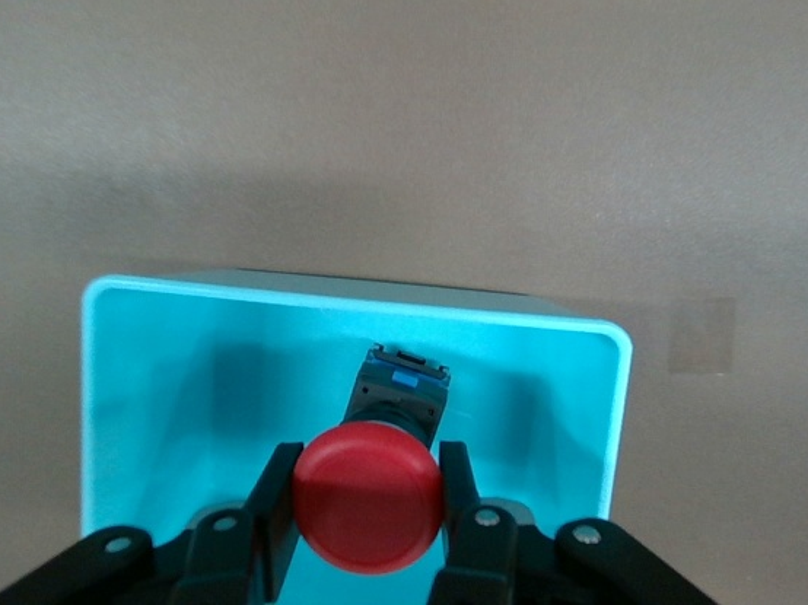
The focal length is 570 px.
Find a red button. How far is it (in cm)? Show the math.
Pixel: (365, 480)
Endpoints: (368, 422), (368, 573)
Size in pixels = 573 - 422 = 151 px
Real size ≈ 3.7 cm
Distance from the camera = focal length * real size / size in pixels = 570 * 3.7 / 151 = 14.0 cm
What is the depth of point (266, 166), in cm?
20.7
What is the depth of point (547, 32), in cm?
19.7
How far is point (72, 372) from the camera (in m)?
0.221
